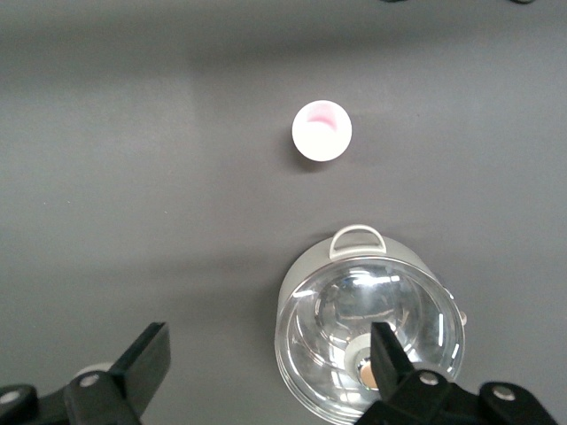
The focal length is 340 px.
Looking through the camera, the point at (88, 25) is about 515 mm away.
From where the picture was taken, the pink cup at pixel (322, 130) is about 524 mm away.
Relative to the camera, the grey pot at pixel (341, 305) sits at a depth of 552 mm.
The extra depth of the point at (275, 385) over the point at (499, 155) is 82 mm.
